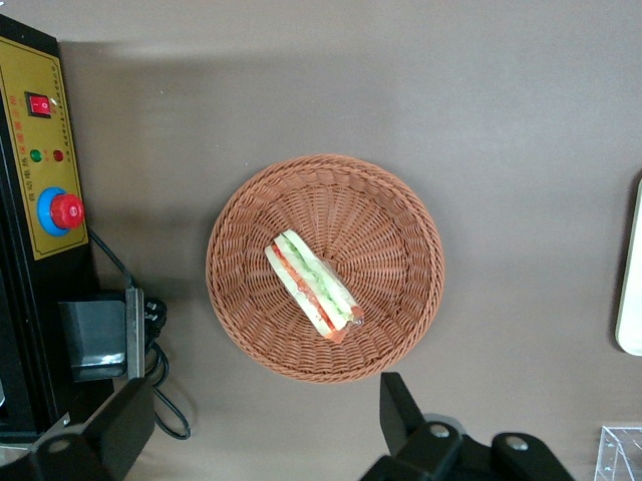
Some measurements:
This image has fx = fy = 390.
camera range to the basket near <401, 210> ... 47.7 centimeters
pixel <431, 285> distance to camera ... 47.7 centimeters
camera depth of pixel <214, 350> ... 56.9 centimeters
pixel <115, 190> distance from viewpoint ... 52.3 centimeters
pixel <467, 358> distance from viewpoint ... 55.5 centimeters
